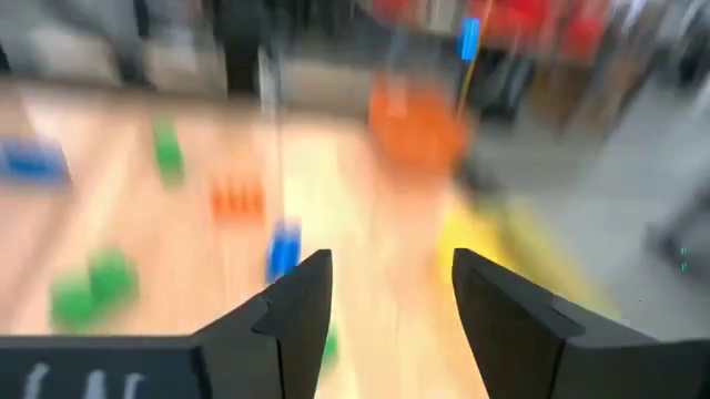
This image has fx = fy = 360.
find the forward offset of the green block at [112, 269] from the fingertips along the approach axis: Roughly 178 mm
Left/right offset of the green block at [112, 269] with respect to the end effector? 228 mm left
